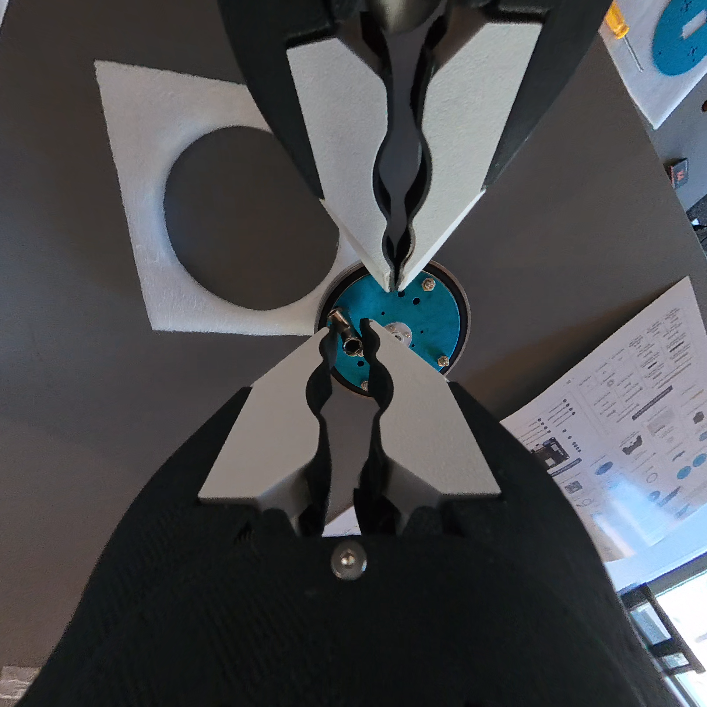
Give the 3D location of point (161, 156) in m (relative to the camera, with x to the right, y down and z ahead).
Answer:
(-0.090, -0.092, 0.139)

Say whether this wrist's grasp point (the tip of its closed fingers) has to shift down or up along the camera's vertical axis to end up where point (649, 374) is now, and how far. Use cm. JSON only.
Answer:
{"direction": "down", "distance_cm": 3.0}

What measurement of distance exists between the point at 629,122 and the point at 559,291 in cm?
9.3

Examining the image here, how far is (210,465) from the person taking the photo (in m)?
0.071

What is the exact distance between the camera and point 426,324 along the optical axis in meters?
0.174

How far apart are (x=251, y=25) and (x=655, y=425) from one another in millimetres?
373

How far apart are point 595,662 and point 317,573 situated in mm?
40

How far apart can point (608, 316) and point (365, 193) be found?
0.695ft

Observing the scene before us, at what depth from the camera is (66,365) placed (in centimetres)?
19.1

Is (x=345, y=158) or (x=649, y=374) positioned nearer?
(x=345, y=158)

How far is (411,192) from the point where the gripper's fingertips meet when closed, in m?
0.066

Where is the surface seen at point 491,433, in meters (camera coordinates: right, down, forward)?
(0.037, 0.021, 0.078)

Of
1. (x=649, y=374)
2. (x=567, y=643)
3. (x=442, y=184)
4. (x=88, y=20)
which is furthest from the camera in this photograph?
(x=649, y=374)

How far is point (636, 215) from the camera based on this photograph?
18.3 cm

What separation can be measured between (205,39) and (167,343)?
15.4 cm

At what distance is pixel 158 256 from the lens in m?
0.156

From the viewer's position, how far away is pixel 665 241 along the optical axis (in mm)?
193

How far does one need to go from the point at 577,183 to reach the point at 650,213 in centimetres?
5.6

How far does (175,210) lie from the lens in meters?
0.158

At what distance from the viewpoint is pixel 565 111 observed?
6.11 inches

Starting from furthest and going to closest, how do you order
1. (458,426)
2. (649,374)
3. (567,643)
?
(649,374) > (458,426) > (567,643)

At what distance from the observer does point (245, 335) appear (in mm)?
193

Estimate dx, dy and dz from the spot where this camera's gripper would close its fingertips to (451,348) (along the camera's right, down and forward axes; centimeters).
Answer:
(6.2, 1.0, 2.9)

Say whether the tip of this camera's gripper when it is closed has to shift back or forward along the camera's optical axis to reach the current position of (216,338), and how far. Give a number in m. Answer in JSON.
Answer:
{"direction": "forward", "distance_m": 0.039}

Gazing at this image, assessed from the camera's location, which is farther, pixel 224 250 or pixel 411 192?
pixel 224 250

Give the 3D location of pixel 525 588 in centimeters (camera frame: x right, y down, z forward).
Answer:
(2.7, 3.7, 4.7)
